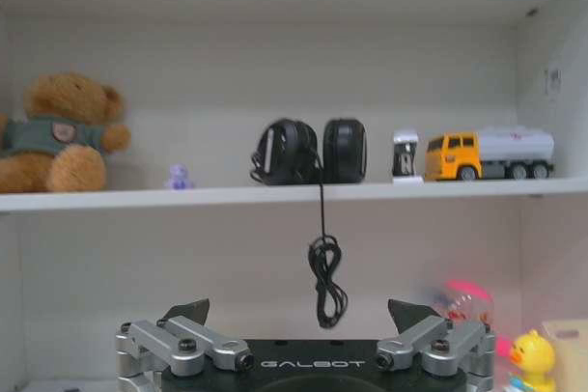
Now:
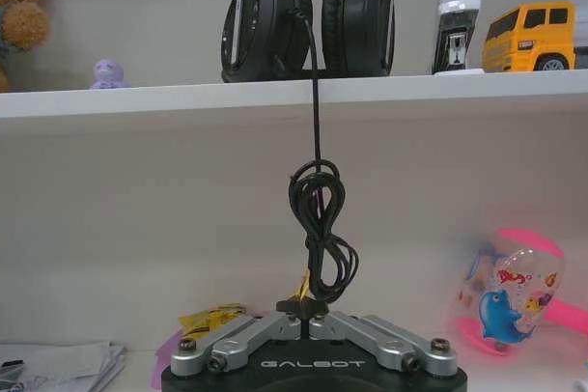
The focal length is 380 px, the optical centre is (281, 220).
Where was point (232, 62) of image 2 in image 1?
[266, 171]
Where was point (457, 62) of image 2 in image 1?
[406, 171]
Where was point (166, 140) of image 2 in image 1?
[201, 214]
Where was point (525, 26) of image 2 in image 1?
[448, 147]
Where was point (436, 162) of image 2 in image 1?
[400, 232]
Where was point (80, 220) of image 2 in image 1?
[129, 275]
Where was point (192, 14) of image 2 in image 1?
[224, 126]
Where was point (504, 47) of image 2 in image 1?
[437, 159]
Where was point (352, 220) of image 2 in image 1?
[339, 275]
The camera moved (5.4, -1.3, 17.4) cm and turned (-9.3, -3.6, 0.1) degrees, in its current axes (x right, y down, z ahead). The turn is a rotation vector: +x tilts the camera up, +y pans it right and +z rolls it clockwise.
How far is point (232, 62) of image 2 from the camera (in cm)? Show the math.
Same point in image 1: (266, 171)
Lens distortion: small
With the camera's turn undone = (266, 171) rotated by (9.3, 3.6, -0.1) degrees = (290, 106)
Disparity in x = 290 - 232 = 58 px
Pixels from centre = 290 - 281 = 9 px
Depth = (focal length * move right - pixels from centre * move ahead) / disparity = (380 * 5.4 - 9 * 17.4) / 58 = (2052 - 156.6) / 58 = 1895.4 / 58 = 32.7 cm
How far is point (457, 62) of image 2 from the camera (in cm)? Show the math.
Same point in image 1: (406, 171)
Lens distortion: small
With the camera's turn undone = (406, 171) rotated by (9.3, 3.6, -0.1) degrees = (438, 104)
Disparity in y = 104 - 62 = 42 px
Pixels from centre = 104 - 220 = -116 px
Depth = (focal length * move down - pixels from centre * move ahead) / disparity = (380 * (-1.3) - (-116) * 17.4) / 42 = (-494 - (-2018.4)) / 42 = 1524.4 / 42 = 36.3 cm
